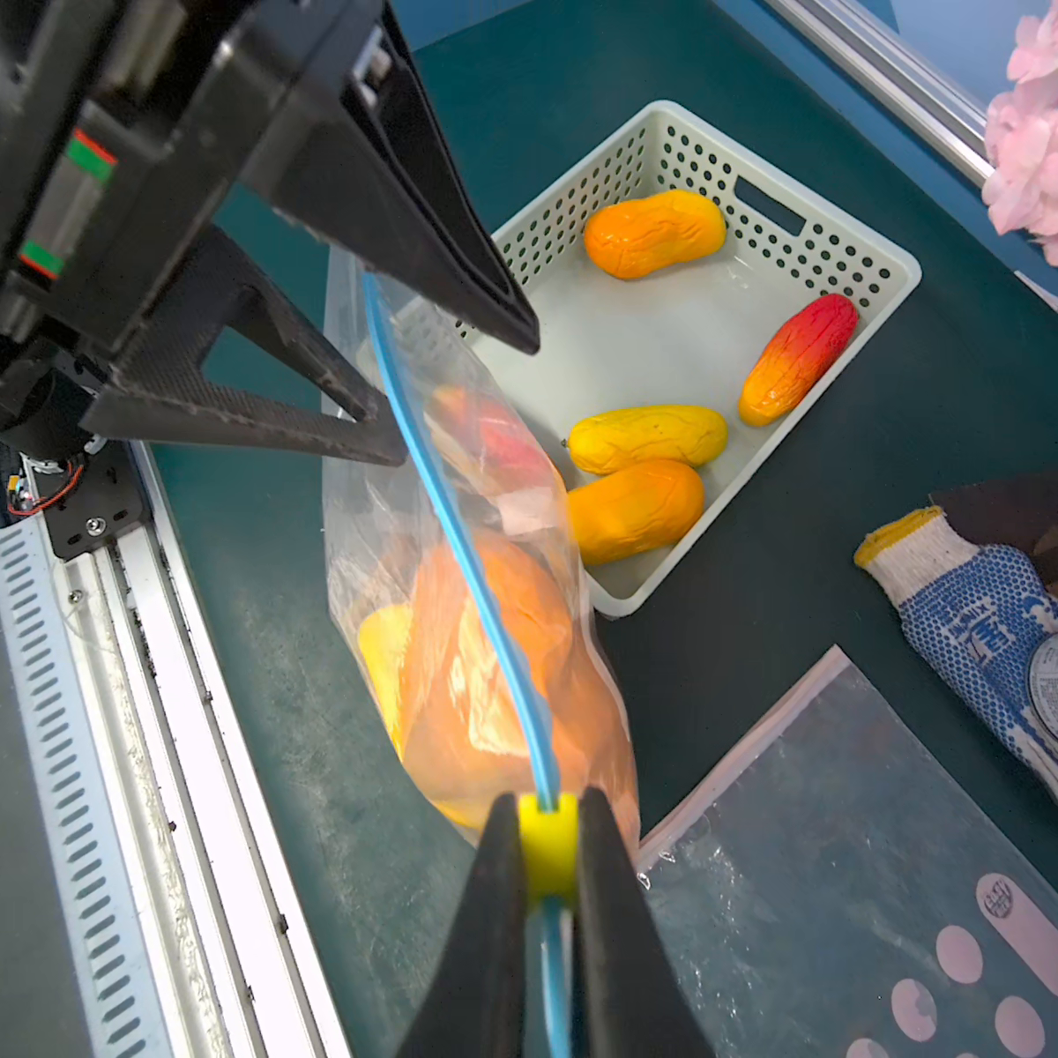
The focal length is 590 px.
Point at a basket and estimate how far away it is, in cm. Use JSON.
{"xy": [662, 339], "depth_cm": 51.1}
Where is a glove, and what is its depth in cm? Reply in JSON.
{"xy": [979, 611], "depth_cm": 41.3}
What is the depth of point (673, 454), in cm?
43.5
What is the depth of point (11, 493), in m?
0.48
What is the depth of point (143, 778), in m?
0.40
